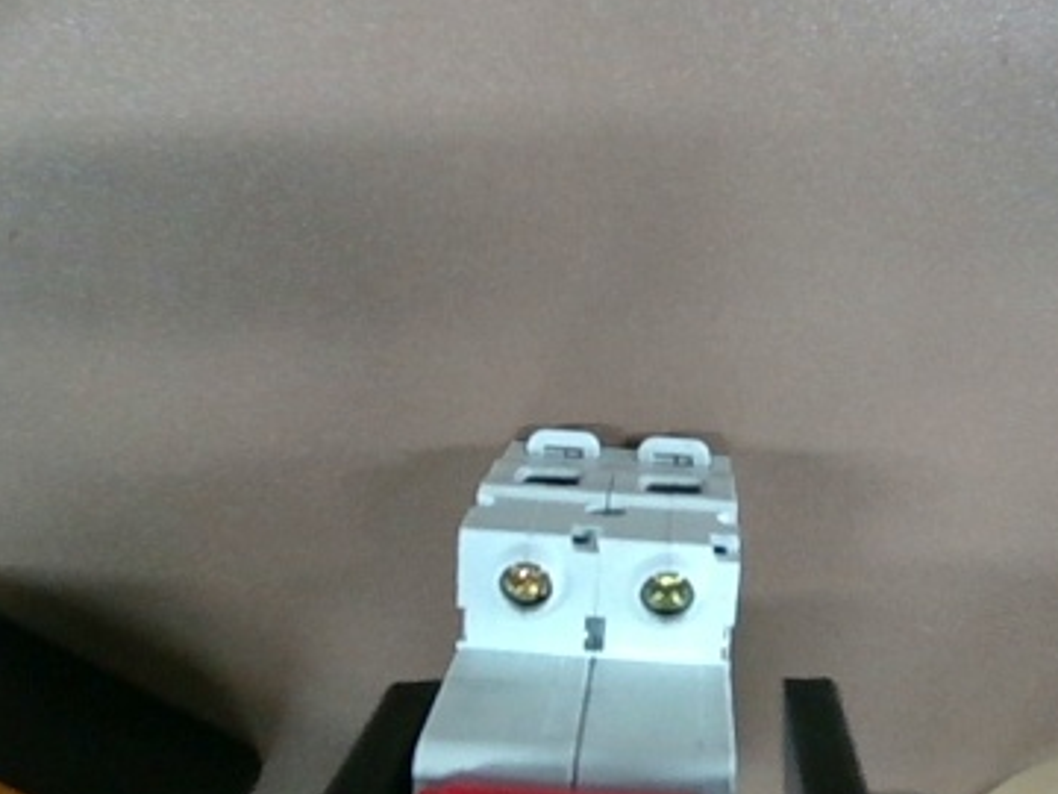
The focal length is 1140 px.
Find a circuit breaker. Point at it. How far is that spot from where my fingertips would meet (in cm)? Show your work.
Where the fingertips would meet: pixel (611, 736), depth ≈ 16.4 cm
Circuit breaker: pixel (577, 751), depth ≈ 12.6 cm
Forward = object depth - fingertip depth = 12.6 - 16.4 = -3.8 cm
Right of the fingertips ≈ -0.1 cm
Down from the fingertips ≈ -1.2 cm
Straight-line distance = √(forward² + right² + down²) = √((-3.8)² + (-0.1)² + (-1.2)²) = 4.0 cm
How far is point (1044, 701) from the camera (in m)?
0.192
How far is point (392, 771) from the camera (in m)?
0.132
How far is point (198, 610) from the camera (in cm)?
19.1
